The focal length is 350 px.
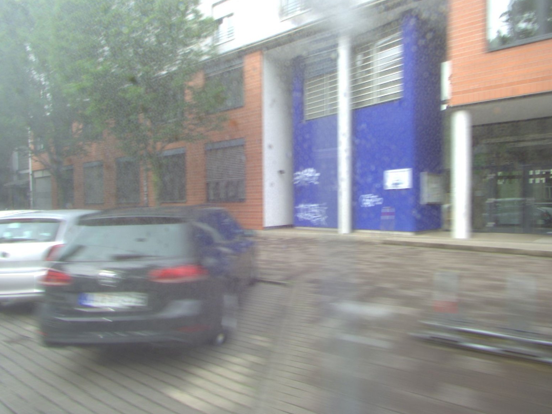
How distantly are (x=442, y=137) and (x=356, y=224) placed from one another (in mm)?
4325

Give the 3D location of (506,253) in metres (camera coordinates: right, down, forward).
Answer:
(5.28, 1.02, 8.06)

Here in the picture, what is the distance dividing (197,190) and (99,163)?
28.6 ft

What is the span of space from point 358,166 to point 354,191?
2.89ft

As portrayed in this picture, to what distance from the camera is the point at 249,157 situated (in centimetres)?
1430

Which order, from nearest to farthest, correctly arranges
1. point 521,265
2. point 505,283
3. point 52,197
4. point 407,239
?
point 505,283, point 521,265, point 407,239, point 52,197

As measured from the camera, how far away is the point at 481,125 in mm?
12033

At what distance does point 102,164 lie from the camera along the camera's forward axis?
21.0 metres

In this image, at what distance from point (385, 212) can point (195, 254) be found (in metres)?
8.20

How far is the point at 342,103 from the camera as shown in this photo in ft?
5.98

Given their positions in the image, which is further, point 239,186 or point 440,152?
point 239,186

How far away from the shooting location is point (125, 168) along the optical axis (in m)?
19.7

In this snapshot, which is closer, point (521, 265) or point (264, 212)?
point (521, 265)

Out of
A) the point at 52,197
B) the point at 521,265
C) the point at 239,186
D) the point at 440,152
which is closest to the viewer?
the point at 521,265

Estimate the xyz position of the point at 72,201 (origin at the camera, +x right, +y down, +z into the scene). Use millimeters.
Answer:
(-13541, -382, 23251)

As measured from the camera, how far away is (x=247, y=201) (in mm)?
14399

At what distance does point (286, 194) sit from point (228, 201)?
2567 millimetres

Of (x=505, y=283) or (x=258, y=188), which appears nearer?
(x=505, y=283)

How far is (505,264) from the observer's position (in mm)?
7167

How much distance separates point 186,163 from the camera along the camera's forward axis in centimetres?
1652

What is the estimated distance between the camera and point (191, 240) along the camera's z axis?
3261 millimetres

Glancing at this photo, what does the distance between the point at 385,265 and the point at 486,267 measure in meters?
1.89

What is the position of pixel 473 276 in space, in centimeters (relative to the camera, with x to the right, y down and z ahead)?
(357, 120, 635)
